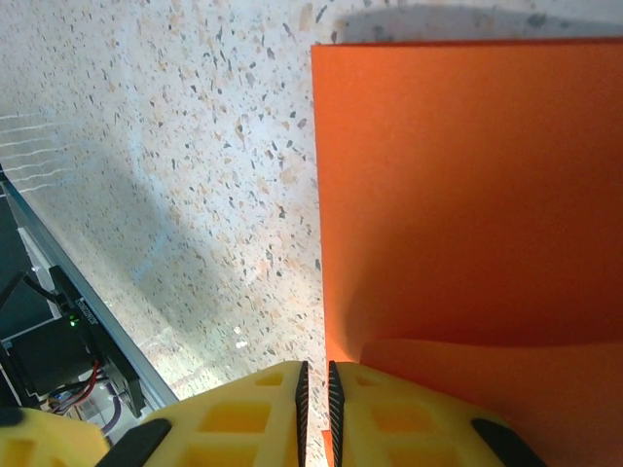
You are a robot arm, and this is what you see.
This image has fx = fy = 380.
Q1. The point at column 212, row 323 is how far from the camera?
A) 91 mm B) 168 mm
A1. B) 168 mm

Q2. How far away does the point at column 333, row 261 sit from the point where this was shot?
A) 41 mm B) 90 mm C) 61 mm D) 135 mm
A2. B) 90 mm

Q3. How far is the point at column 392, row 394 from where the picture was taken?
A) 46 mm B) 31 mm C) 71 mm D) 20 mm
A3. C) 71 mm

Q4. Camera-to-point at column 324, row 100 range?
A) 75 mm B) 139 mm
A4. A) 75 mm

